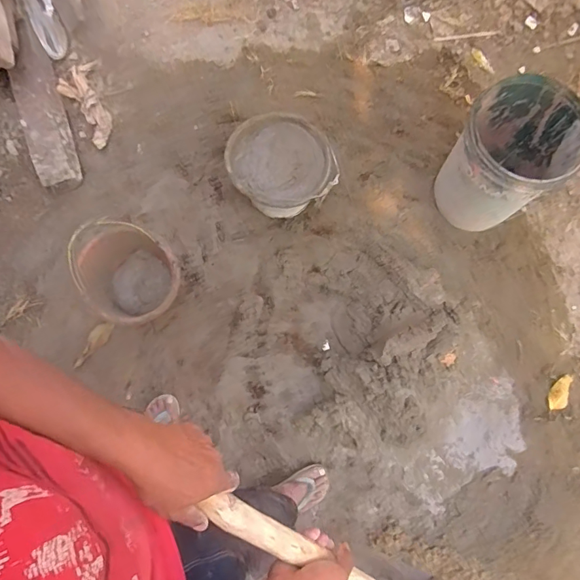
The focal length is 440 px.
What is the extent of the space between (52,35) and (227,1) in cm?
60.7

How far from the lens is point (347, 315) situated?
135.5 centimetres

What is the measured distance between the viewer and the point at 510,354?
132.3 centimetres

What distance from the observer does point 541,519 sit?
4.006 feet

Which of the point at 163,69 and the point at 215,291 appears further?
the point at 163,69

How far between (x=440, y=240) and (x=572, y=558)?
1013 millimetres

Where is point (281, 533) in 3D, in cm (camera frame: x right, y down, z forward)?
(-1.0, 30.0, 52.1)

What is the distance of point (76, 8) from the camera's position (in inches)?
56.48

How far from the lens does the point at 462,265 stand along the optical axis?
1.376m

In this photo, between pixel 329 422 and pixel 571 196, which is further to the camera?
pixel 571 196

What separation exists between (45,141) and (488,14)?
5.262ft

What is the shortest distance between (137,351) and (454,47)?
1538 millimetres

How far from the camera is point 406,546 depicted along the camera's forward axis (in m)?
1.222

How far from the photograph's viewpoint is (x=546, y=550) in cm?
121.0

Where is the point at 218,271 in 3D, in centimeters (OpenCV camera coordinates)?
(-22.9, -5.8, 143.4)

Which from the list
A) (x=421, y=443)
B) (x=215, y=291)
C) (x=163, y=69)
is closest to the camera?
(x=421, y=443)

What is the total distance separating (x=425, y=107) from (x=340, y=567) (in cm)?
146.0

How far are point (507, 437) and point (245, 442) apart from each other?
2.574ft

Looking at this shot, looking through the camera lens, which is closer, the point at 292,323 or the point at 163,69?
the point at 292,323

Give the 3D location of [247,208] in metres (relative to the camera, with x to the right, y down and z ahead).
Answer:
(-0.139, -0.264, 1.460)

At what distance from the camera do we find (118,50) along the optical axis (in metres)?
1.596

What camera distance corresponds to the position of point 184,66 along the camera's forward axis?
63.28 inches

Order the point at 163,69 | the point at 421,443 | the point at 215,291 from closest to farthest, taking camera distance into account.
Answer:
the point at 421,443
the point at 215,291
the point at 163,69
